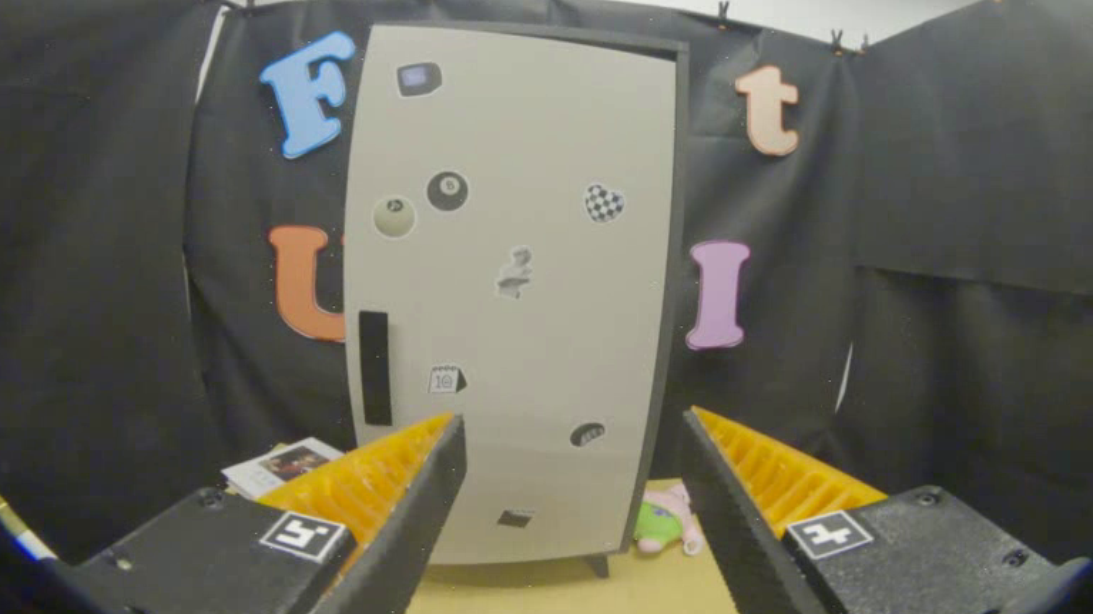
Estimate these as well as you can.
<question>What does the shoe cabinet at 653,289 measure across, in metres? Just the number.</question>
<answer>0.374</answer>
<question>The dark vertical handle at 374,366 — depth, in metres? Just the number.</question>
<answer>0.483</answer>
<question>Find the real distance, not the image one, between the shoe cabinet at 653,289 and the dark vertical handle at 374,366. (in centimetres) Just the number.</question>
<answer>33.7</answer>
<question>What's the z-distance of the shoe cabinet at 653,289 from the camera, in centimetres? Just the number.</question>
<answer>53.4</answer>
